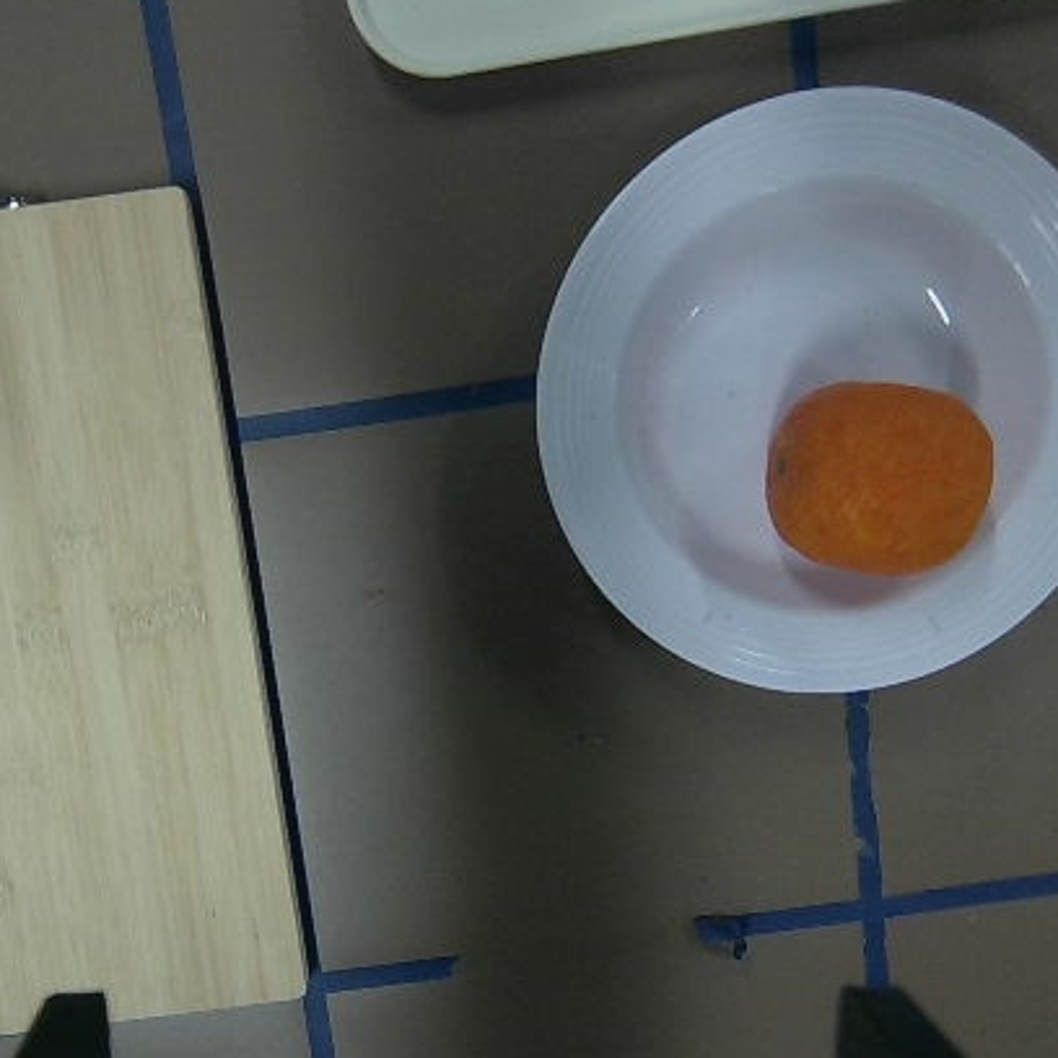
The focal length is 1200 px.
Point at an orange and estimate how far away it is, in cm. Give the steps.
Pixel: (877, 468)
Edges: (865, 572), (892, 384)
Apparent span = sqrt((892 - 865)**2 + (572 - 384)**2) = 190 px
Real span ~ 6.7 cm
Depth = focal length * real span / apparent span = 1200 * 6.7 / 190 = 42.3 cm
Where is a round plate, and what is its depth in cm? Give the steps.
Pixel: (833, 234)
Edges: (837, 89), (837, 688)
Apparent span = 688 - 89 = 599 px
Real span ~ 22.0 cm
Depth = focal length * real span / apparent span = 1200 * 22.0 / 599 = 44.1 cm
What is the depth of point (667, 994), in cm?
51.7
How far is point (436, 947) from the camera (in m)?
0.51
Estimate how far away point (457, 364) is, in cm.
47.6
